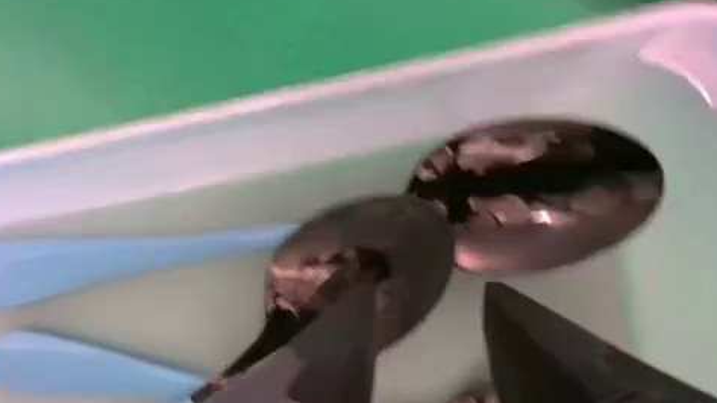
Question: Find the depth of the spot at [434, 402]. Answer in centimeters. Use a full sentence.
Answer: From the viewpoint of this photo, the spot at [434, 402] is 14.9 cm away.

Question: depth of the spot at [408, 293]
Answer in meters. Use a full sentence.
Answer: The spot at [408, 293] has a depth from the camera of 0.122 m.

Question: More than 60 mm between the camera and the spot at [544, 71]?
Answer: Yep

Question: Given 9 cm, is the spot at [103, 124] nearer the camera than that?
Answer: Nope

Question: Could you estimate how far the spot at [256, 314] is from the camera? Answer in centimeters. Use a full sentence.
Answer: Along the camera's viewing axis, the spot at [256, 314] is 16.1 cm out.

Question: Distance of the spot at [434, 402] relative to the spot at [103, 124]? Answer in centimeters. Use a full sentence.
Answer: Measured in 3D, the distance from the spot at [103, 124] to the spot at [434, 402] is 13.9 cm.

